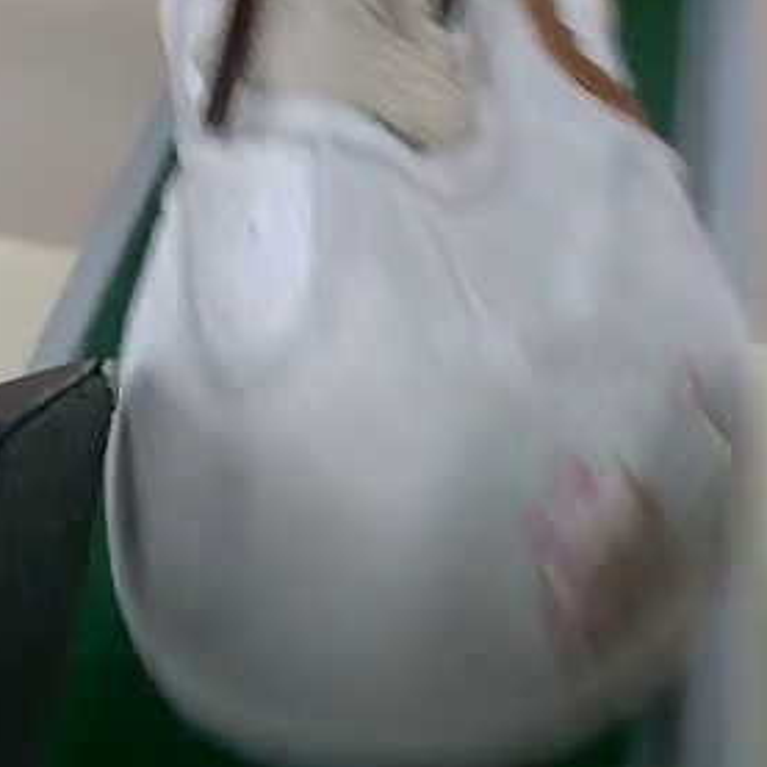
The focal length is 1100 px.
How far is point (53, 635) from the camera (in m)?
0.084
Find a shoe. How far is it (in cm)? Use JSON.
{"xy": [436, 341], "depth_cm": 9.5}
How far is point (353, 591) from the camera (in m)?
0.091
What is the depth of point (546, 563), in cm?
9.1
